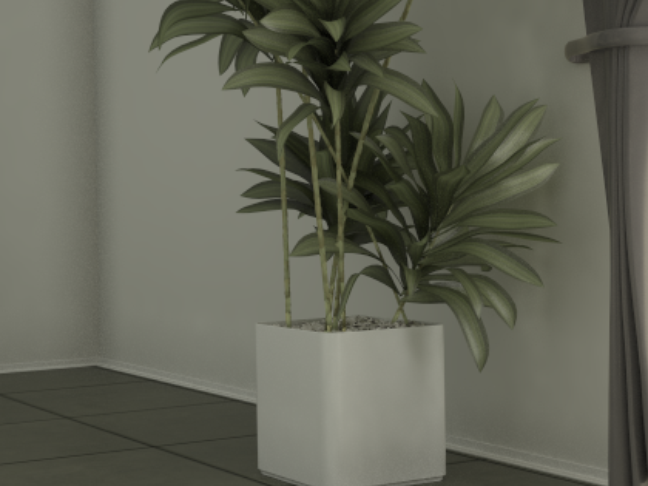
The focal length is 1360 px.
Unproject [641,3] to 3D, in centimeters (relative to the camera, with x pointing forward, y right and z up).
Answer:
(252, 57, 43)

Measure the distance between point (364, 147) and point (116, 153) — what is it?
2.17m

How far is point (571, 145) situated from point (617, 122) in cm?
59

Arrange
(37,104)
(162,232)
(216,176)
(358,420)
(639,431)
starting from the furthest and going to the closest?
(37,104), (162,232), (216,176), (358,420), (639,431)

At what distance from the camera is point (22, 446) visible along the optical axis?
3.57 metres

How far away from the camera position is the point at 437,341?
3093 mm

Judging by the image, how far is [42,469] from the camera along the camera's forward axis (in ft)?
10.7

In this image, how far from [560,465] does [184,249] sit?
1.92m

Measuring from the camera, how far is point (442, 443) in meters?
3.11

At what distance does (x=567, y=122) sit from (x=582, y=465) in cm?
78

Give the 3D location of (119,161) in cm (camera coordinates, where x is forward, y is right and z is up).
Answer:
(517, -78, 31)

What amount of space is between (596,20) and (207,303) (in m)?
2.12

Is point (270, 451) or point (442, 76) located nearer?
point (270, 451)

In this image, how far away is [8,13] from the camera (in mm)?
5141

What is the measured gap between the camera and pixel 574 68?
3125 millimetres

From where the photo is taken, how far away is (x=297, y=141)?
342cm

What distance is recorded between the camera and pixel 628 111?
2544 mm

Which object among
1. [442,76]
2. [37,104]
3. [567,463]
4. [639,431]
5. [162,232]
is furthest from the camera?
[37,104]

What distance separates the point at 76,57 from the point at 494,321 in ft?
8.33

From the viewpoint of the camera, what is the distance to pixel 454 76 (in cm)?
348

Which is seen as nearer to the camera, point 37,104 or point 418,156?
point 418,156

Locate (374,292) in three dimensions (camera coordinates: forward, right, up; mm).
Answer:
(3802, 137, -137)

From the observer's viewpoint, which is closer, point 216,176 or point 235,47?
point 235,47
